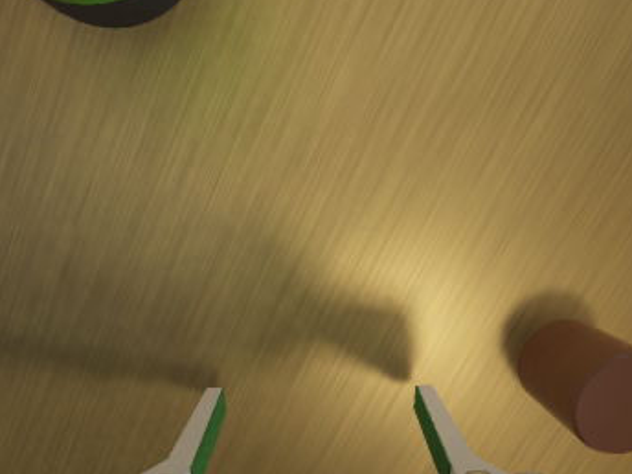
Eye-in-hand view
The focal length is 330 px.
depth at the cylinder near (x=599, y=386)	110 mm
estimated 3D distance, the cylinder near (x=599, y=386) to the spot at (x=39, y=131)	217 mm
camera-to-spot at (x=50, y=158) distance	124 mm
est. distance the spot at (x=346, y=326) to the spot at (x=48, y=463)	143 mm
estimated depth of the spot at (x=48, y=463)	140 mm
the spot at (x=346, y=326) camera range	137 mm
the spot at (x=482, y=440) camera range	147 mm
camera depth of the spot at (x=267, y=361)	138 mm
